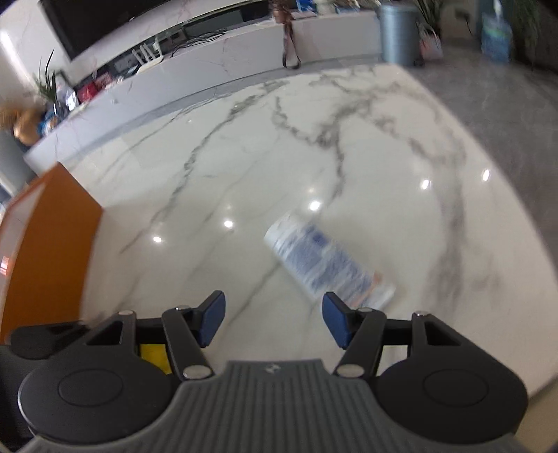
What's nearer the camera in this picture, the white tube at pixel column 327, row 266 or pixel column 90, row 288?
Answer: the white tube at pixel column 327, row 266
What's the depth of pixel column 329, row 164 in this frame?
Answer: around 0.288 m
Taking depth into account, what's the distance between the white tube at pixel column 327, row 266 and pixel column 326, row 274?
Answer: around 0.006 m
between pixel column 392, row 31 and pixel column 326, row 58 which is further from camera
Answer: pixel column 326, row 58
